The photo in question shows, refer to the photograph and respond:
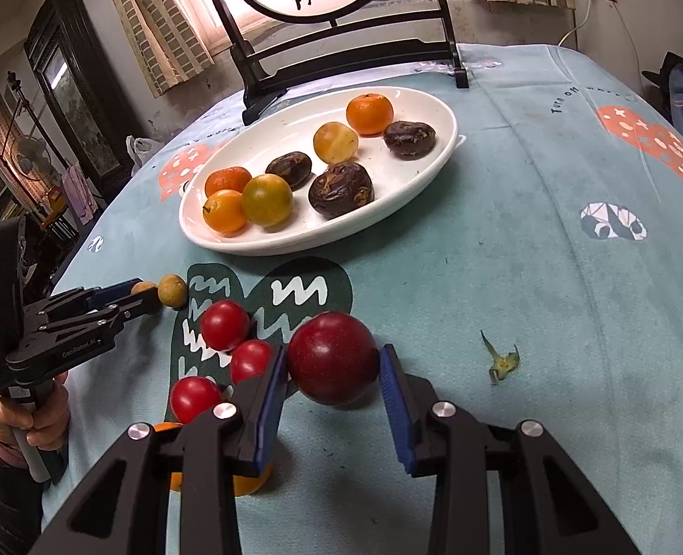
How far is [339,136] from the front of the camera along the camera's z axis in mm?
227

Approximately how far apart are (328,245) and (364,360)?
0.104m

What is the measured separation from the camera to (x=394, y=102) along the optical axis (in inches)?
10.82

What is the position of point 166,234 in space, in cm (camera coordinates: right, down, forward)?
(-19.1, -4.8, 28.7)

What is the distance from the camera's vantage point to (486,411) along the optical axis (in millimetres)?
109

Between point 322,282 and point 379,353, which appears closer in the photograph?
point 379,353

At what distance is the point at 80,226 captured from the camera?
1496mm

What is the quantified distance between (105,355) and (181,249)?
12.8 cm

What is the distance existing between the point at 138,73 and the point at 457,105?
5.211 ft

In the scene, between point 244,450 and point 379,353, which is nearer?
point 244,450

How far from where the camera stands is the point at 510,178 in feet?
0.615

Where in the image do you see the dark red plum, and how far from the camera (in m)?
(332, 365), 0.110 m

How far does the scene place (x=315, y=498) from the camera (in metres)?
0.108

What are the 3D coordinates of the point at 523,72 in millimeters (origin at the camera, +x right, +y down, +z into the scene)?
(268, -299, 301)

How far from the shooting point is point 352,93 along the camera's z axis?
0.992ft

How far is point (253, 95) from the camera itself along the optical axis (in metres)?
0.437

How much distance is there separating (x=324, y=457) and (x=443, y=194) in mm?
181

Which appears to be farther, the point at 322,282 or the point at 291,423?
the point at 322,282
